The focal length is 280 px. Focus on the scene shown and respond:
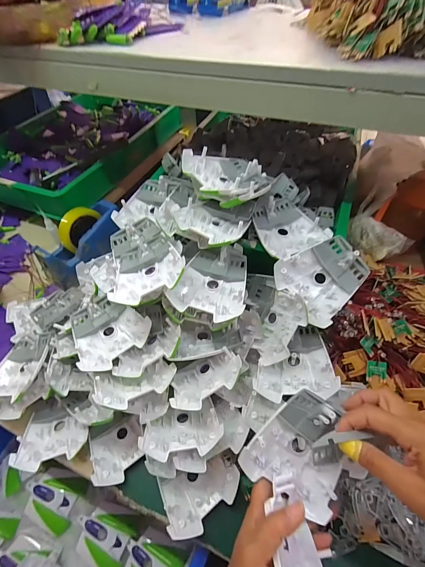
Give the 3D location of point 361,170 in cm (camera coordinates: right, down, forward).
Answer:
(29.4, -22.4, 56.3)

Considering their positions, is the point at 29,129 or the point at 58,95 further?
the point at 58,95

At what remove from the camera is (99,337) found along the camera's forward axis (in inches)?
15.72

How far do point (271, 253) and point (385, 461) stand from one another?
0.25 m

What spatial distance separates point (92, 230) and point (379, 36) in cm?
54.6

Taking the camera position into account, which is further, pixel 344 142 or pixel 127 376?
pixel 344 142

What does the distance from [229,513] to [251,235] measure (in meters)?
0.37

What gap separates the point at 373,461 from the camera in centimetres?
25.3

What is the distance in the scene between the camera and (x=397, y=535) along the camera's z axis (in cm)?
33.5

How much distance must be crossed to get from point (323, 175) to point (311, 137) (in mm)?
94

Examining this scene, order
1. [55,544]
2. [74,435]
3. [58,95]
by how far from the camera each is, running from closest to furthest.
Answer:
[74,435] < [55,544] < [58,95]

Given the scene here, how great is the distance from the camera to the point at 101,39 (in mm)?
441

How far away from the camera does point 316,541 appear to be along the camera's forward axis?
0.29m

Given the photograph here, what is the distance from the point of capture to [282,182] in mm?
468

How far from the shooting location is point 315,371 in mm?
369

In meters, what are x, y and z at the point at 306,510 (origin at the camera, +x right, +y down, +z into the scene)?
(0.097, 0.233, 0.293)

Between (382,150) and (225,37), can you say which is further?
(382,150)

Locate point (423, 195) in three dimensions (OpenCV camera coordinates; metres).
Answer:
(0.329, -0.137, 0.444)

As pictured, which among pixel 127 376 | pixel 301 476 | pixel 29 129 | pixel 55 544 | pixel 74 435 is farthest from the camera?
pixel 29 129

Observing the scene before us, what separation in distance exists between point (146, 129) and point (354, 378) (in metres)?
0.74

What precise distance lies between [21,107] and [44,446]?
99.6cm

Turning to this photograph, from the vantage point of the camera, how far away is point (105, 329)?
1.342ft

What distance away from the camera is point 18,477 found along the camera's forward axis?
0.55 metres
